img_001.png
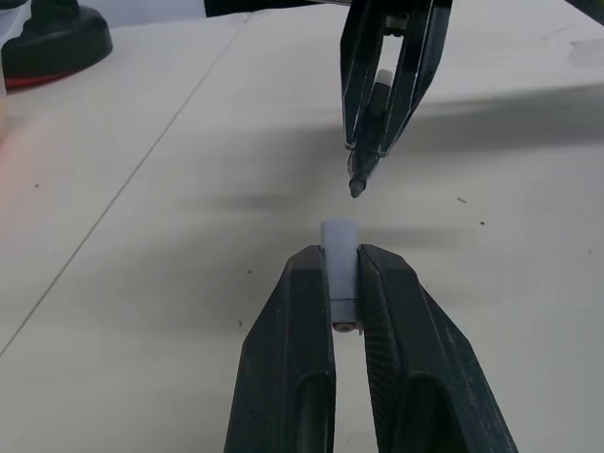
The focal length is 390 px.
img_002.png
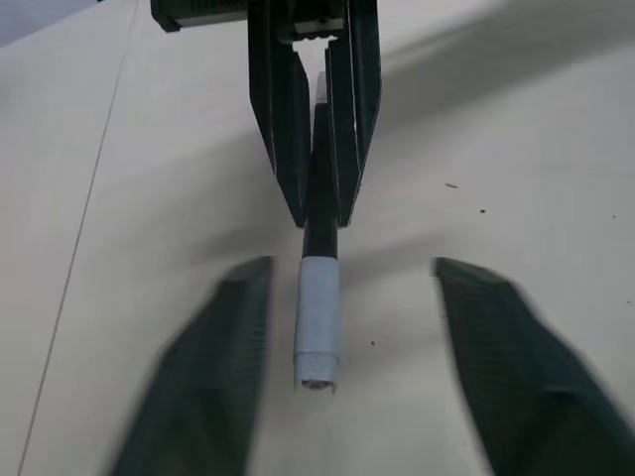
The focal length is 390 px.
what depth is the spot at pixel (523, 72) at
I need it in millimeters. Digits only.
205
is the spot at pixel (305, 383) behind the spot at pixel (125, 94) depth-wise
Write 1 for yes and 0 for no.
0
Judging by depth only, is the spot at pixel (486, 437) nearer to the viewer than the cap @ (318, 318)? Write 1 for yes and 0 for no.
1
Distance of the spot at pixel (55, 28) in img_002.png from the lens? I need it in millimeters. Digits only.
508
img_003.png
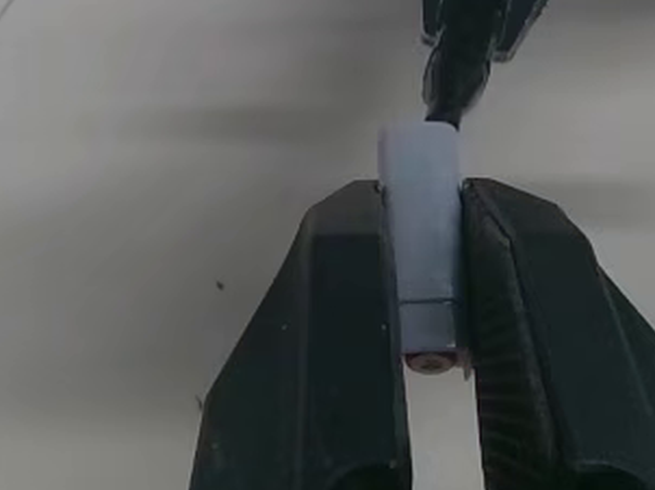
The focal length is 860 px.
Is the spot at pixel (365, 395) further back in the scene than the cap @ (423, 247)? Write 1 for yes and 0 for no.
0
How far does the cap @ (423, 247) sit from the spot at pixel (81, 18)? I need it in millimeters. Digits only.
228
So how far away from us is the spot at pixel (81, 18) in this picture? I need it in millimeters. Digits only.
286
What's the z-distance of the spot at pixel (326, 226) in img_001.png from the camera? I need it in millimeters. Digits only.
100
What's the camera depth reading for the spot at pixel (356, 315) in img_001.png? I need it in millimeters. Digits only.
88
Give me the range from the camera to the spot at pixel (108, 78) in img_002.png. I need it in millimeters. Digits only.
366
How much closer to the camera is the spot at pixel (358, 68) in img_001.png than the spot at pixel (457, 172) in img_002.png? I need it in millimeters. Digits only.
50
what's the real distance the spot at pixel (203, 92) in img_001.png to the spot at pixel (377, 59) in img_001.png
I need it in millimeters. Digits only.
277
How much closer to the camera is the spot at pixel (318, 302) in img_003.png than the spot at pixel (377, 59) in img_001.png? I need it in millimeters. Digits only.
62
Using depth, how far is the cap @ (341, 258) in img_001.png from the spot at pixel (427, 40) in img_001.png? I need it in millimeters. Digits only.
89
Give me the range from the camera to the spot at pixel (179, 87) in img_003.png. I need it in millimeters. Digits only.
250
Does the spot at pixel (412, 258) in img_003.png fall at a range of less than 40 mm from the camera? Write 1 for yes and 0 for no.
0
